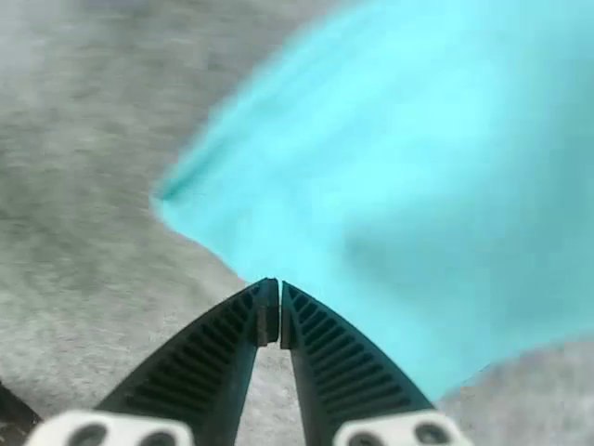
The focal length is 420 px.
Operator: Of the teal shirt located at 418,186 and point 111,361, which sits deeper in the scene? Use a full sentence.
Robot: Looking at the teal shirt located at 418,186 and point 111,361, the one further back is point 111,361.
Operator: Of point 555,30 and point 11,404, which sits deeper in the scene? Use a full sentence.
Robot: Looking at point 555,30 and point 11,404, the one further back is point 11,404.
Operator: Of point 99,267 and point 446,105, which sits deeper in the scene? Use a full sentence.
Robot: Looking at point 99,267 and point 446,105, the one further back is point 99,267.
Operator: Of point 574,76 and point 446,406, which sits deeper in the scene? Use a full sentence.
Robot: Looking at point 574,76 and point 446,406, the one further back is point 446,406.
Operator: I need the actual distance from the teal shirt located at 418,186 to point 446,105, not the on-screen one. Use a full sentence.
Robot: A straight line from the teal shirt located at 418,186 to point 446,105 would be 34 mm long.
